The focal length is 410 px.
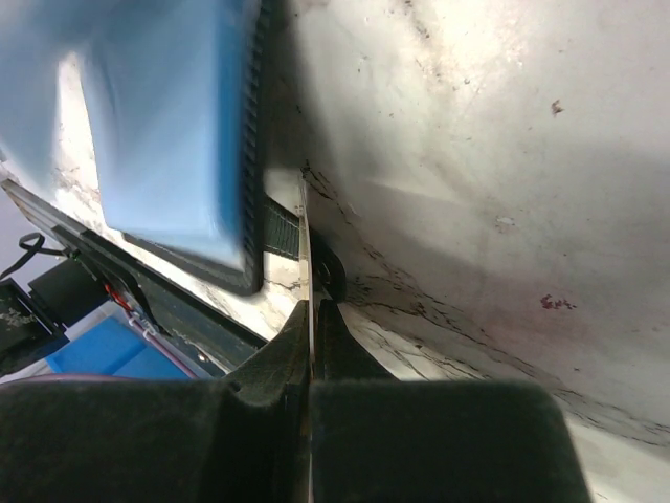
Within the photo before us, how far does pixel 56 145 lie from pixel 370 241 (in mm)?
269

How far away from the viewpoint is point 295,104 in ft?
0.345

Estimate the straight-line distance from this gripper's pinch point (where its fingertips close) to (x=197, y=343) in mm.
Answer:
263

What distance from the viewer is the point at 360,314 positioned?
150 millimetres

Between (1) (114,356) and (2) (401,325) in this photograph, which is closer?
(2) (401,325)

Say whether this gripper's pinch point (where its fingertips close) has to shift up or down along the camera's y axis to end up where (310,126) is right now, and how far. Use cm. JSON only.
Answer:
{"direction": "up", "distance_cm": 5.3}

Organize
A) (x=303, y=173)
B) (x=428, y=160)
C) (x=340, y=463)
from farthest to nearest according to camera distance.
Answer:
(x=303, y=173) → (x=428, y=160) → (x=340, y=463)

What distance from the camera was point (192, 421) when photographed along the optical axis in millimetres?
32

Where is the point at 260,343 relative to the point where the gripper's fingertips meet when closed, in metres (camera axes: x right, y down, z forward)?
(-0.047, 0.041, 0.130)

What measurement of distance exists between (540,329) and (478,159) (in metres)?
0.046

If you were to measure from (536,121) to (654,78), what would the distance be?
0.017m

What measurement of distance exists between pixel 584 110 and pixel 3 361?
0.484 m

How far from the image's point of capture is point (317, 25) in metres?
0.087

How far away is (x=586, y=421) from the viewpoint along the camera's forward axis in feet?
0.354

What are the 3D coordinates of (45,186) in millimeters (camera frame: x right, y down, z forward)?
(-281, -65, 391)

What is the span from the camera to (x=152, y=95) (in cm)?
11.2

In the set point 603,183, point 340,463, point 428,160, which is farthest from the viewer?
point 428,160

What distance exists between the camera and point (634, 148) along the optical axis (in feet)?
0.207

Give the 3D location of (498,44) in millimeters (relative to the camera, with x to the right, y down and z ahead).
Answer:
(26, -34, 67)

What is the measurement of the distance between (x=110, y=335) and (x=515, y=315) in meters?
0.676

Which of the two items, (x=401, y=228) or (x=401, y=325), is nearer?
(x=401, y=228)

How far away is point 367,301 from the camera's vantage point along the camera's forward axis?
0.141 m

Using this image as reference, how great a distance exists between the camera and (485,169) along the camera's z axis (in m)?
0.082

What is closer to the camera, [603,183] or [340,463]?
[340,463]

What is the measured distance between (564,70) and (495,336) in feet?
0.230

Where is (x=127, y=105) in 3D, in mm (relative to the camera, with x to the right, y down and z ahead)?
(-62, -44, 121)

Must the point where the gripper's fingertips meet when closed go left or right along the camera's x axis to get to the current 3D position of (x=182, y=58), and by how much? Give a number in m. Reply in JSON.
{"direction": "left", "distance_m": 0.032}
